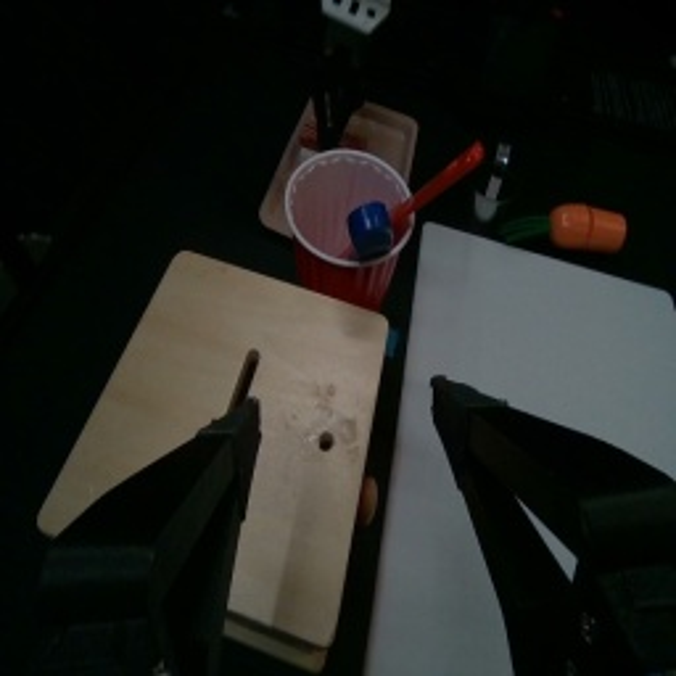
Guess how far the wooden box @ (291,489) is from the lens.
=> 21.9 centimeters.
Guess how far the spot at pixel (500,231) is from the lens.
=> 45.2 centimeters.
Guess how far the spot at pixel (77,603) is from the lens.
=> 6.9 centimeters.
